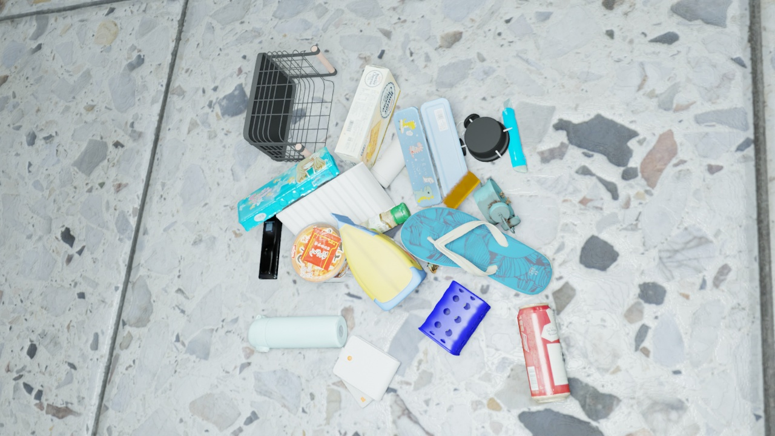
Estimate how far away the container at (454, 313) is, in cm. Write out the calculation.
Edge pixels: (473, 292), (437, 343)
Actual span across the view ≈ 11.9 cm
Span in the image = √((473 - 437)² + (343 - 292)²) = 62 px
Focal length ≈ 560 px
Depth = focal length × actual span / span in the image = 560 × 11.9 / 62 = 107.5 cm
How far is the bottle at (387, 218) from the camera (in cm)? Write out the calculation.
Edge pixels: (369, 229), (409, 209)
Actual span across the view ≈ 9.3 cm
Span in the image = √((409 - 369)² + (229 - 209)²) = 45 px
Depth = focal length × actual span / span in the image = 560 × 9.3 / 45 = 115.7 cm
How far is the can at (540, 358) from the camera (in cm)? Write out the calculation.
Edge pixels: (533, 304), (551, 401)
Actual span across the view ≈ 17.7 cm
Span in the image = √((551 - 533)² + (401 - 304)²) = 99 px
Depth = focal length × actual span / span in the image = 560 × 17.7 / 99 = 100.1 cm
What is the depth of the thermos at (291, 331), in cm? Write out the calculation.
Edge pixels: (248, 334), (348, 333)
Actual span across the view ≈ 20.8 cm
Span in the image = √((348 - 248)² + (334 - 333)²) = 100 px
Depth = focal length × actual span / span in the image = 560 × 20.8 / 100 = 116.5 cm
